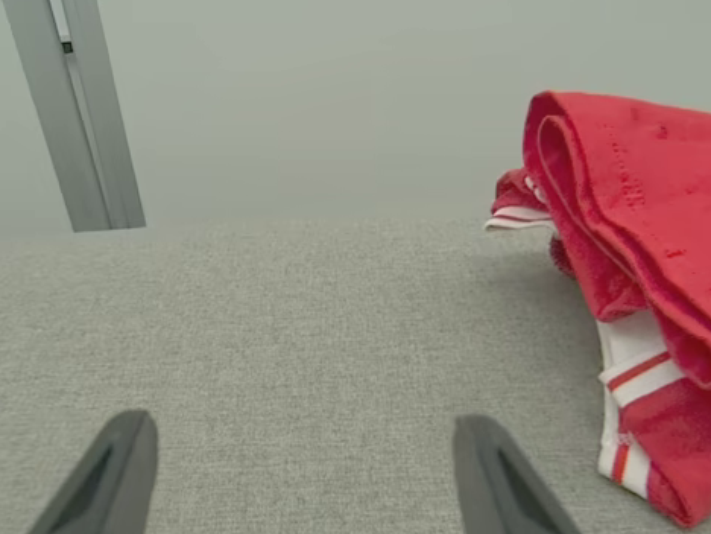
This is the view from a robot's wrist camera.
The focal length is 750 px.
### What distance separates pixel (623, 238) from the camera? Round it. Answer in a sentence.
The distance from the camera to pixel (623, 238) is 0.25 m.

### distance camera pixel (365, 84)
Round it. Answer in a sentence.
The camera sees pixel (365, 84) at a depth of 0.72 m.

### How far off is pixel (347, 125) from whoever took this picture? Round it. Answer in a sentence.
The distance from the camera to pixel (347, 125) is 0.73 m.

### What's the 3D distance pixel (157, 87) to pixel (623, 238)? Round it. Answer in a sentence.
A straight line from pixel (157, 87) to pixel (623, 238) would be 0.55 m long.

